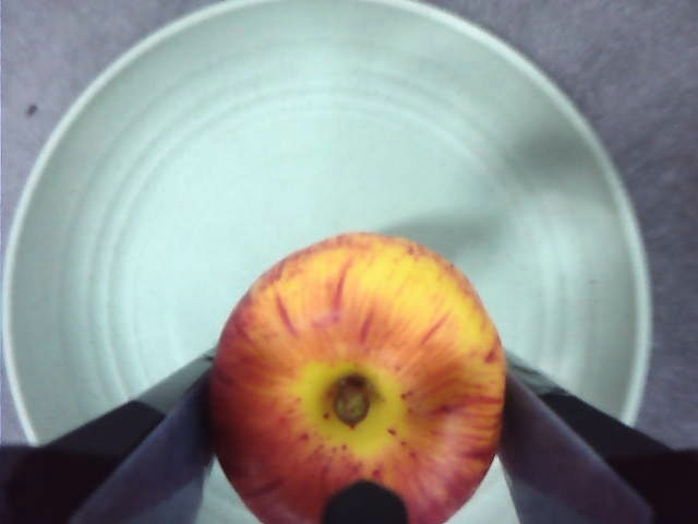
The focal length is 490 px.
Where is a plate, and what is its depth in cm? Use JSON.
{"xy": [327, 132], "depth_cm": 17.5}
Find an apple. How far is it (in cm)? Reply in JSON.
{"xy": [358, 372], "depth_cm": 9.5}
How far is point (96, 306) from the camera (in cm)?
17.9
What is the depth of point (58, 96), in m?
0.183
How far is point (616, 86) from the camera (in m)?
0.165
